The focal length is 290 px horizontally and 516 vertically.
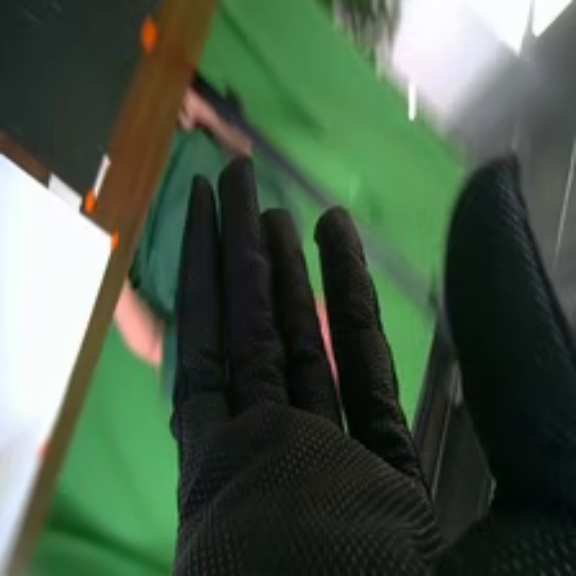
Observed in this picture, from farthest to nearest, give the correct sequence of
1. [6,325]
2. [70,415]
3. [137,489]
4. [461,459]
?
[461,459], [137,489], [70,415], [6,325]

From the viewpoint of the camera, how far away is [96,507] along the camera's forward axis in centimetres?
120.2

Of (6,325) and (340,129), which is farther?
(340,129)

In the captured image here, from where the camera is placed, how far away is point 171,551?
1.221 metres

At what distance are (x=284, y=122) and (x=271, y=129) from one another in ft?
0.221

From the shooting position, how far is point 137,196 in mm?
381

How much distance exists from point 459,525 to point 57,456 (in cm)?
265.5

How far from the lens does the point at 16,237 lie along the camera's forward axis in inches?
8.51

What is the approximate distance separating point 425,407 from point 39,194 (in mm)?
3353

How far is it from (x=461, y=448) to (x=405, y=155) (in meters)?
1.758

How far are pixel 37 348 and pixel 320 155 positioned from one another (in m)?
1.258

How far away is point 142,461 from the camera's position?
1229mm

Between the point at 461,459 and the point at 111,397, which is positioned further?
the point at 461,459

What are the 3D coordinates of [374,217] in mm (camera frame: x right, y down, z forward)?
(412, -192, 1435)

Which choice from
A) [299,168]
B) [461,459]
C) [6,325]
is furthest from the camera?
[461,459]

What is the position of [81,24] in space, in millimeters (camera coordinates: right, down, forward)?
(-161, -113, 221)

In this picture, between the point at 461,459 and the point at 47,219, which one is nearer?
the point at 47,219

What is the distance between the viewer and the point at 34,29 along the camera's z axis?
18.8 centimetres

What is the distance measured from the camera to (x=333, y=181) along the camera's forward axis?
140.5 centimetres

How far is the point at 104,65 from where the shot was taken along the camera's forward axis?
0.842 ft

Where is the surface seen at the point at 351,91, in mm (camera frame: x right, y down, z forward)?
(303, -553, 1461)

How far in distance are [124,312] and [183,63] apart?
0.581m

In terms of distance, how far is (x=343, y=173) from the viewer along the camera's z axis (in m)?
1.418
